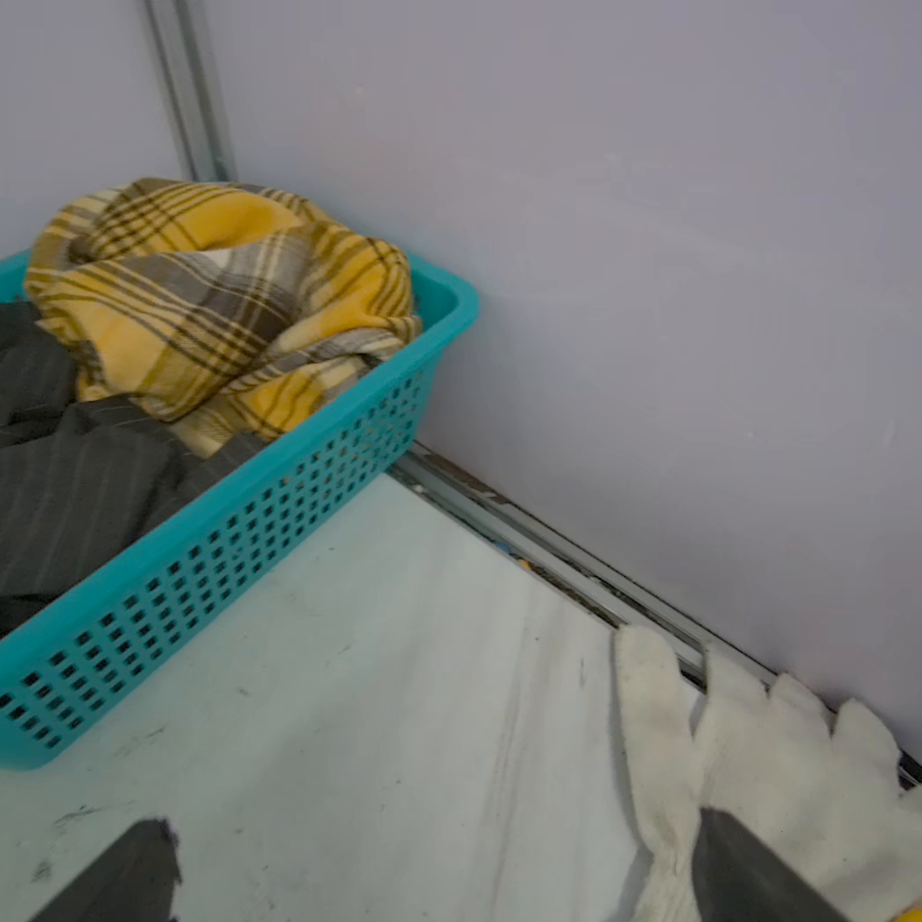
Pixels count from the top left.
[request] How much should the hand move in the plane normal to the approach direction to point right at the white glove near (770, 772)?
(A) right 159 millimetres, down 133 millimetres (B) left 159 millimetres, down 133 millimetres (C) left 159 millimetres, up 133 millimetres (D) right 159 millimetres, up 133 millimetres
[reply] A
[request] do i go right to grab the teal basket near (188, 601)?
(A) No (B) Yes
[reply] A
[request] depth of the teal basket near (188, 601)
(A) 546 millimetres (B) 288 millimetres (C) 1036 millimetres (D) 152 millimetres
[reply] B
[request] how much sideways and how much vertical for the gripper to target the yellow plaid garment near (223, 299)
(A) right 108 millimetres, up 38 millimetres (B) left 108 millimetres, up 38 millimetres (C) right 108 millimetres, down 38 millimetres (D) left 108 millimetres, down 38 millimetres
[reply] B
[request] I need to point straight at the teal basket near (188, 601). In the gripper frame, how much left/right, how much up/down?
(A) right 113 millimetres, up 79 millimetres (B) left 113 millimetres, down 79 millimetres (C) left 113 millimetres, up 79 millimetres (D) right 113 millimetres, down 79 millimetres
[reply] B
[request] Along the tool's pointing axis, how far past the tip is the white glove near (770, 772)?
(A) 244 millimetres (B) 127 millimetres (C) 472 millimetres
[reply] B
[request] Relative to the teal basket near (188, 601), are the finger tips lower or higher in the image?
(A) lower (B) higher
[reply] A
